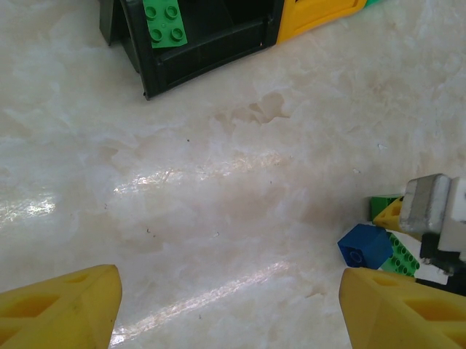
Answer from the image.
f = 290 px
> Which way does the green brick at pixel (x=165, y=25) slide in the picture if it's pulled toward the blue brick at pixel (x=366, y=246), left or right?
right
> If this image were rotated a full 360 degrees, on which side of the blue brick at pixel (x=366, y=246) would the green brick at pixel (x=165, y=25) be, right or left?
left
